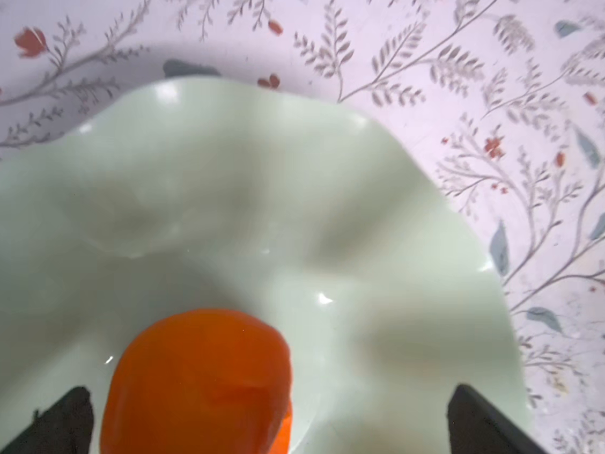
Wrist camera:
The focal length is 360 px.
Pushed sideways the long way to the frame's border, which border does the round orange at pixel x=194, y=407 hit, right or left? right
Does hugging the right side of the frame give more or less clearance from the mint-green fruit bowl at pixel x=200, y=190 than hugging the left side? more
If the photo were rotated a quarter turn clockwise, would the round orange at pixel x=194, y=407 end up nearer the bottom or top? top
